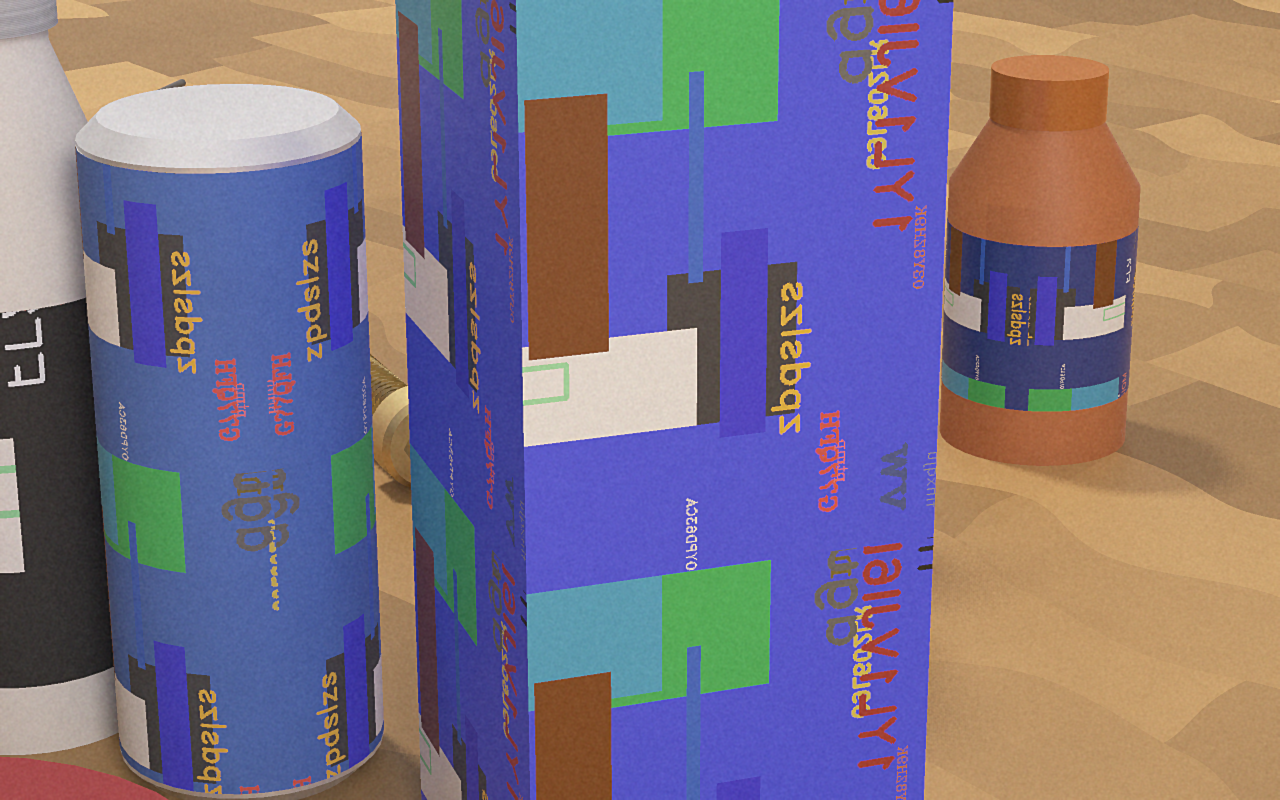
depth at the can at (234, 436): 50.1cm
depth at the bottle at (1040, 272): 68.7cm
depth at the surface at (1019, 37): 120.2cm
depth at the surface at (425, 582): 49.8cm
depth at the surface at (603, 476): 43.0cm
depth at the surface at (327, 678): 52.5cm
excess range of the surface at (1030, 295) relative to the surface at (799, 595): 24.0cm
